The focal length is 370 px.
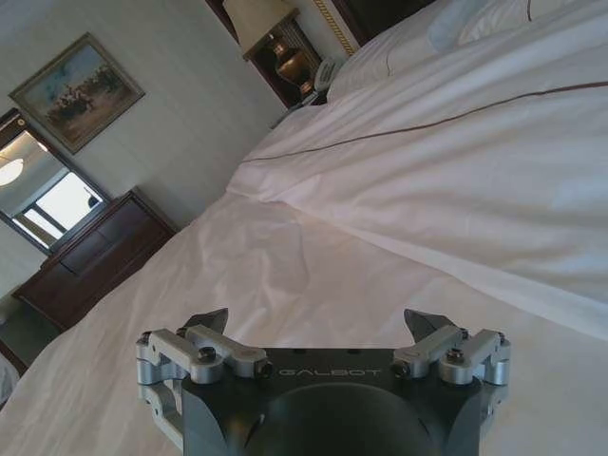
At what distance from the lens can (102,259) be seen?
2869mm

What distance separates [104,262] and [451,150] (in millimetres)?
3013

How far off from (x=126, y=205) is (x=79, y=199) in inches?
24.00

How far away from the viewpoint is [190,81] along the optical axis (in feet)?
10.755

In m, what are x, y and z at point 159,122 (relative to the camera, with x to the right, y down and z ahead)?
(-1.235, -0.960, 3.254)

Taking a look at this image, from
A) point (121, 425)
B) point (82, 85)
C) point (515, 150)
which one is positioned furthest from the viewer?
point (82, 85)

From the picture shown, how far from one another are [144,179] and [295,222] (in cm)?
284.5

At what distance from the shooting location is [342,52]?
2179 mm

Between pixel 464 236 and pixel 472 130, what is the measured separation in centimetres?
12.3

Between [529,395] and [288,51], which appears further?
[288,51]

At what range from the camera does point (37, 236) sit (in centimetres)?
307.2

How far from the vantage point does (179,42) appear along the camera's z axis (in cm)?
319.2

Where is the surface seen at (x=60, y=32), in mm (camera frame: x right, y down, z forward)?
(-1886, -1566, 2903)

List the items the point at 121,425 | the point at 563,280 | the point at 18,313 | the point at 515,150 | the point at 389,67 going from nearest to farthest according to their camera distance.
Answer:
the point at 563,280 → the point at 515,150 → the point at 121,425 → the point at 389,67 → the point at 18,313

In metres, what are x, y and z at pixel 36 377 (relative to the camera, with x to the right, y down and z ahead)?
(-0.915, 0.509, 1.282)

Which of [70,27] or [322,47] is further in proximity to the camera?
[70,27]

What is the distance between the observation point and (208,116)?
11.088 ft

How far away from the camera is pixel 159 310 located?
93.4 centimetres

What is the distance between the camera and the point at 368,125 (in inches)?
25.06

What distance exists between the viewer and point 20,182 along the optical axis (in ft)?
9.750

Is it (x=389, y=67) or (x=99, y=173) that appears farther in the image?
(x=99, y=173)

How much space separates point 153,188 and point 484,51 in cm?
324.6

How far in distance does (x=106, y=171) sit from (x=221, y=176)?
0.981 meters
